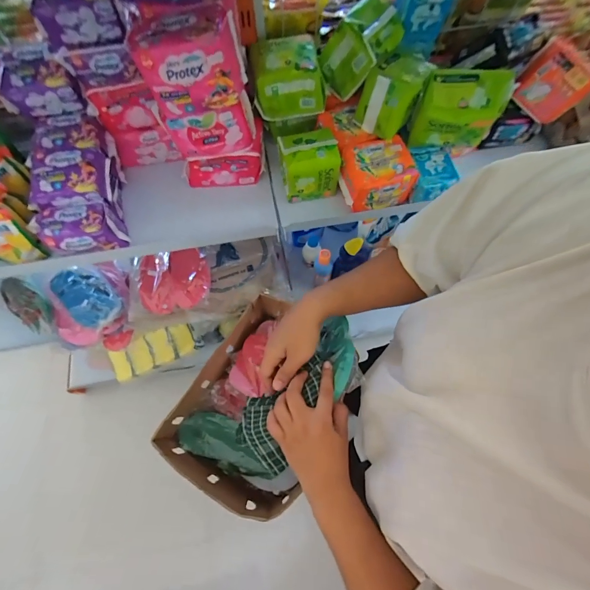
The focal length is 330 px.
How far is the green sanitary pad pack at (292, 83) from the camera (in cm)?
57.9
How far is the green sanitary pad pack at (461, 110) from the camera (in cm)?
55.5
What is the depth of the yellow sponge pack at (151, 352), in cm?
118.9
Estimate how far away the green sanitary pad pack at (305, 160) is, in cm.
58.7
